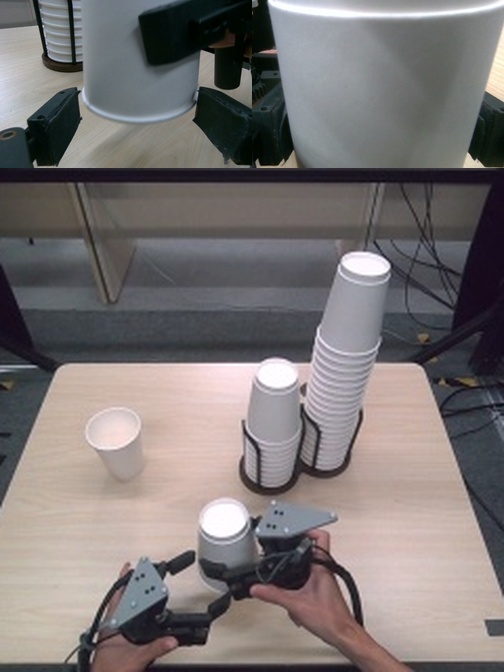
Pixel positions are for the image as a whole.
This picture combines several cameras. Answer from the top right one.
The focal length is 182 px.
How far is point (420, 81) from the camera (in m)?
0.043
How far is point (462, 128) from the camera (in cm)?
5.4
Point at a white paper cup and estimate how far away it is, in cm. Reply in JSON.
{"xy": [387, 85], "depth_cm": 4.3}
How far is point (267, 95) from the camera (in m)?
0.077
